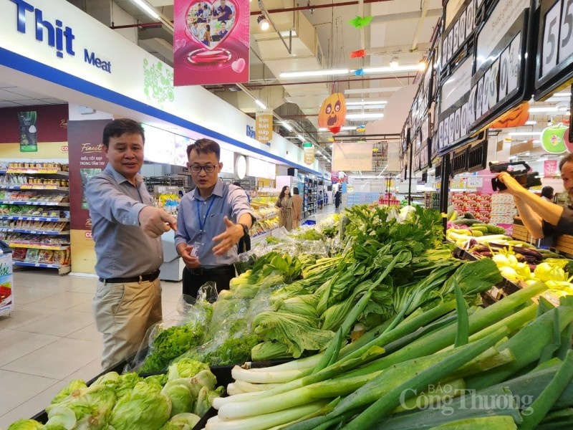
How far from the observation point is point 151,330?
1.54 metres

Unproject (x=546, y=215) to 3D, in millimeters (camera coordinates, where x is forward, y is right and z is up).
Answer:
(2840, 2239, -3)

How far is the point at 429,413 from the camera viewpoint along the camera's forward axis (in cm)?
62

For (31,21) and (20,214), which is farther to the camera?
(20,214)

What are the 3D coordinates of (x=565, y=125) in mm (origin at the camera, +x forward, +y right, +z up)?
(8531, 7228, 2329)

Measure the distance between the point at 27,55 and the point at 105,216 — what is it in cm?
375

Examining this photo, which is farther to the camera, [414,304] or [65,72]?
[65,72]

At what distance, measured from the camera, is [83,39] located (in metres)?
4.99

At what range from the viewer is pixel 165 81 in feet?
23.6

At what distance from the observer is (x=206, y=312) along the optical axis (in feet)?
5.36

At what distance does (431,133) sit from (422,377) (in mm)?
2775

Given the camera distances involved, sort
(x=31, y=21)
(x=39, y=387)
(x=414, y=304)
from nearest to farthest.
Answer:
(x=414, y=304) < (x=39, y=387) < (x=31, y=21)

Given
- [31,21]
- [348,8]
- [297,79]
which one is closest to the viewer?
[31,21]

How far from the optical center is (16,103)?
7527 millimetres

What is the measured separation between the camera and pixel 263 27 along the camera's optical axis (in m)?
5.45

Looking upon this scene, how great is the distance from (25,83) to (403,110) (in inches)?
250

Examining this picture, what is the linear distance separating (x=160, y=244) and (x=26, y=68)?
11.3 feet

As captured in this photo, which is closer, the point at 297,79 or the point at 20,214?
the point at 20,214

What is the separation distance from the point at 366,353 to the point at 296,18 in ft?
23.8

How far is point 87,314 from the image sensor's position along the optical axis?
467 centimetres

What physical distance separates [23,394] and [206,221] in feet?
7.32

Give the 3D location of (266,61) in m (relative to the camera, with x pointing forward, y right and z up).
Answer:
(7.70, -0.46, 3.58)

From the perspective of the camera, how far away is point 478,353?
0.64m
